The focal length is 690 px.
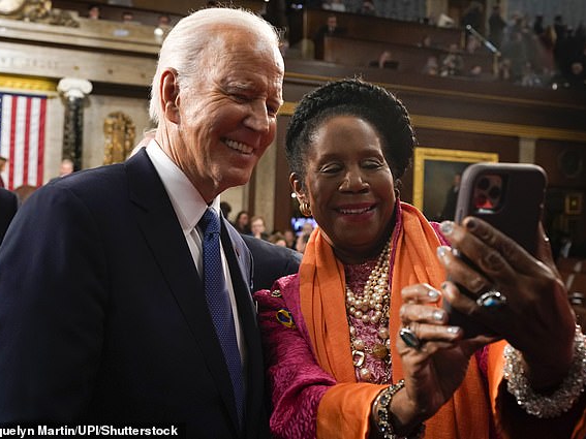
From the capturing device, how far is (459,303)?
1074mm

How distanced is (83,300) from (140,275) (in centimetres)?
15

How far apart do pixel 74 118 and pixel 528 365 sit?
10.1m

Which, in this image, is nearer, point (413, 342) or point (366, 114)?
point (413, 342)

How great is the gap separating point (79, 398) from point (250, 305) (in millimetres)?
534

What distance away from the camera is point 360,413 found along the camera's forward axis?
1.39 meters

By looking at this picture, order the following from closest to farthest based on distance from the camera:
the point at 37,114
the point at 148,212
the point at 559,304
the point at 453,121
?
the point at 559,304 → the point at 148,212 → the point at 37,114 → the point at 453,121

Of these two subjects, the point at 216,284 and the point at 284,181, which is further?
the point at 284,181

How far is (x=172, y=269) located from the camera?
1.59 metres

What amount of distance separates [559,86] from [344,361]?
13.1 meters

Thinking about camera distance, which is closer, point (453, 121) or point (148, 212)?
point (148, 212)

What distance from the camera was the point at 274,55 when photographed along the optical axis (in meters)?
1.78

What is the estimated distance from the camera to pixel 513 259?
1050 mm

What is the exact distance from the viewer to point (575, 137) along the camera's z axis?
1375 centimetres

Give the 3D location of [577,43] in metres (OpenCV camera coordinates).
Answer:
(5.82, -3.60, 14.15)

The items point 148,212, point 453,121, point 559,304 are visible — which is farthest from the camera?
point 453,121

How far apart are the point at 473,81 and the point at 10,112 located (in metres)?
7.80

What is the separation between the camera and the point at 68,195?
4.96 ft

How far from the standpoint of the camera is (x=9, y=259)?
4.65 feet

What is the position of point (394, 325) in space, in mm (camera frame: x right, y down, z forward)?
(237, 249, 1613)

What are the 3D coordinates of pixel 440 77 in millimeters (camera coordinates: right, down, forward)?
(2588, -2480, 12070)

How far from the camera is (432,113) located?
12.3m

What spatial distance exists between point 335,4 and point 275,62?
12012 millimetres
